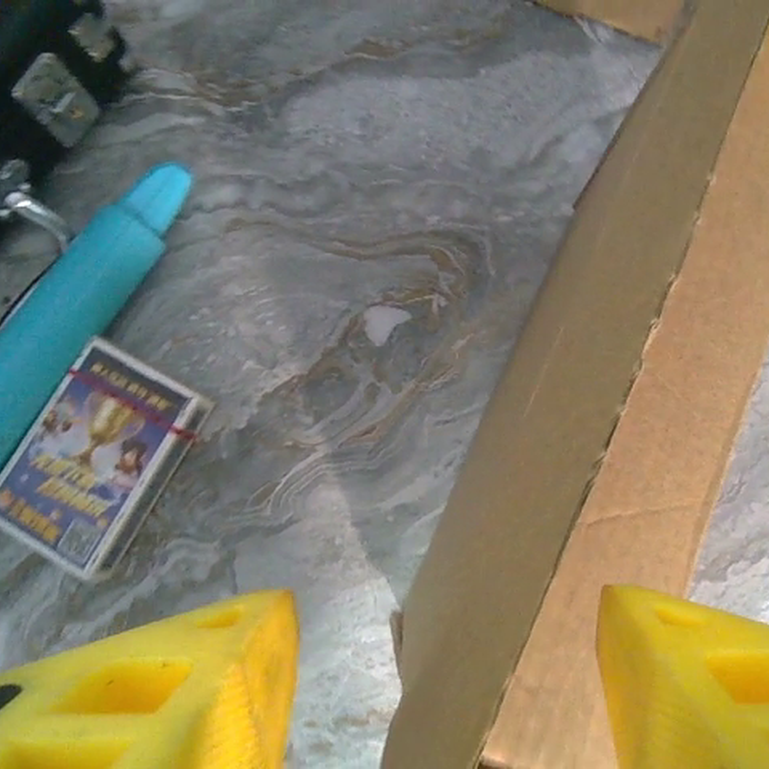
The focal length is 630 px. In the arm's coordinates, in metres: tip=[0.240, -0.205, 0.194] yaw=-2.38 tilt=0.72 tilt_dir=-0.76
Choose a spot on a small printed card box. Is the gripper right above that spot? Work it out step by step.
Small printed card box: pixel (90, 457)
Where the gripper would land: (466, 583)
Offset right in the image ≈ -0.159 m
Offset up in the image ≈ 0.052 m
Image right, in the arm's axes = (cos(yaw), sin(yaw)) = (cos(-2.38), sin(-2.38)) = (-0.724, -0.690)
Image up, in the arm's axes = (-sin(yaw), cos(yaw)) = (0.690, -0.724)
Move = offset right · image right + offset up · image up = -0.159 · (-0.724, -0.690) + 0.052 · (0.690, -0.724) = (0.151, 0.072) m
Goal = tip + move = (0.240, -0.205) + (0.151, 0.072) = (0.391, -0.133) m
Length of the move = √(0.151² + 0.072²) = 0.167 m
Lined up (within 0.02 m)? 0.167 ≥ 0.02, so no
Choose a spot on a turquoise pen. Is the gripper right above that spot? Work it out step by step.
Turquoise pen: pixel (53, 343)
Where the gripper would land: (466, 583)
Offset right in the image ≈ -0.176 m
Offset up in the image ≈ 0.100 m
Image right, in the arm's axes = (cos(yaw), sin(yaw)) = (cos(-2.38), sin(-2.38)) = (-0.724, -0.690)
Image up, in the arm's axes = (-sin(yaw), cos(yaw)) = (0.690, -0.724)
Move = offset right · image right + offset up · image up = -0.176 · (-0.724, -0.690) + 0.100 · (0.690, -0.724) = (0.196, 0.049) m
Goal = tip + move = (0.240, -0.205) + (0.196, 0.049) = (0.436, -0.156) m
Length of the move = √(0.196² + 0.049²) = 0.202 m
Lined up (within 0.02 m)? 0.202 ≥ 0.02, so no
